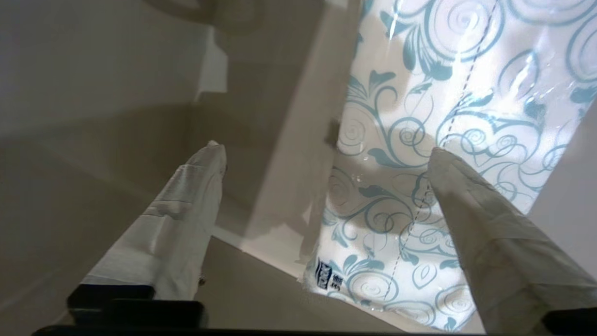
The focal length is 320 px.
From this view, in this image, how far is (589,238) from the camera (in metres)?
0.21

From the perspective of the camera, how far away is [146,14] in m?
0.15

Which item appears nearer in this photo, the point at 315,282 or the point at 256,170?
the point at 315,282

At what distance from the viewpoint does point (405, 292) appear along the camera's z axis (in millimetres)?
182

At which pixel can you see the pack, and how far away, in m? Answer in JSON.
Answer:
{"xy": [454, 89], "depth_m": 0.136}

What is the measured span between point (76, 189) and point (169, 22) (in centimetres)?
9.5

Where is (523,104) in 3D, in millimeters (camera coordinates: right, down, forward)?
(97, -27, 135)

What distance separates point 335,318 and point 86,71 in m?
0.22

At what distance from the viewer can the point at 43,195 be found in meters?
0.13

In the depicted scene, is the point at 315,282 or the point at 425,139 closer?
the point at 425,139

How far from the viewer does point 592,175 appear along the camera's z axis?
19.3cm

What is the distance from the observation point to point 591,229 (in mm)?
204

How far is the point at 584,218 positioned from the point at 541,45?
0.467ft

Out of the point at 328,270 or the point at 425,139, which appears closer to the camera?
the point at 425,139

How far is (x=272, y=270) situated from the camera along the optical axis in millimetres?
262

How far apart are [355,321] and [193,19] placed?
23.6 cm

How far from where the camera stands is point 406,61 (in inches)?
5.39

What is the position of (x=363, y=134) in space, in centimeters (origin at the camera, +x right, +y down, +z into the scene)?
(3.1, -1.6, 15.4)
